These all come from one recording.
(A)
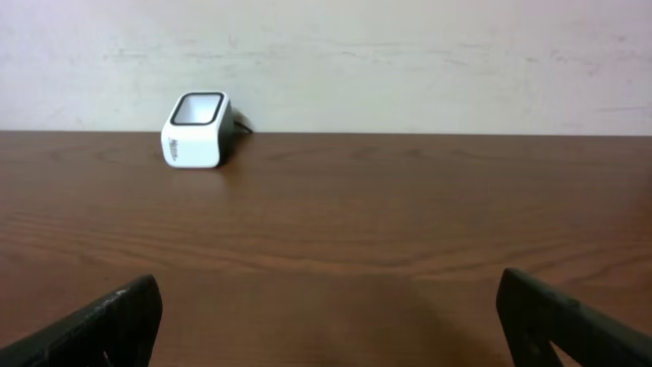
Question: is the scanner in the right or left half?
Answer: Left.

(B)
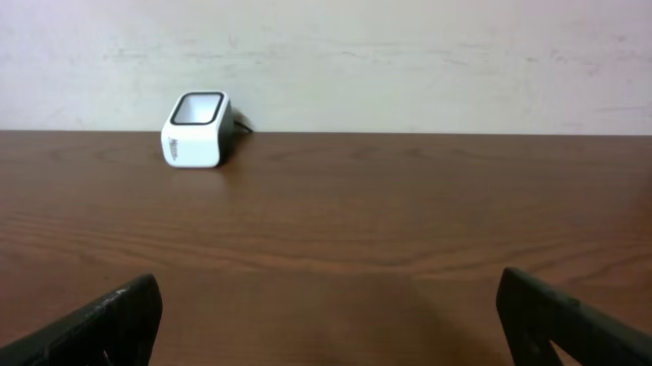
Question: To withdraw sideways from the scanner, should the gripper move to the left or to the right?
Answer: Right.

